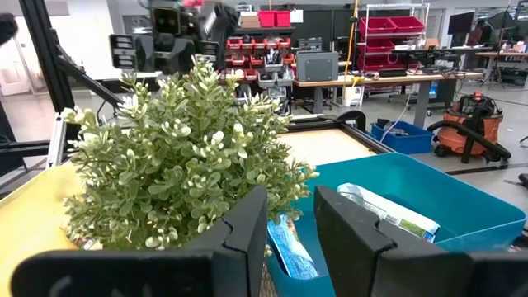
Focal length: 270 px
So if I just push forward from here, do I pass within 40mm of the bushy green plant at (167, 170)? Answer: nope
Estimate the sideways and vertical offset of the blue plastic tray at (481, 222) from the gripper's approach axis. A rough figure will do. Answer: right: 24cm / down: 13cm
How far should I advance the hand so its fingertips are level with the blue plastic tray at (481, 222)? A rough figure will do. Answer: 16cm
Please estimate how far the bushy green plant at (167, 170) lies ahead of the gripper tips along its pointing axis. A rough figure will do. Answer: 5cm
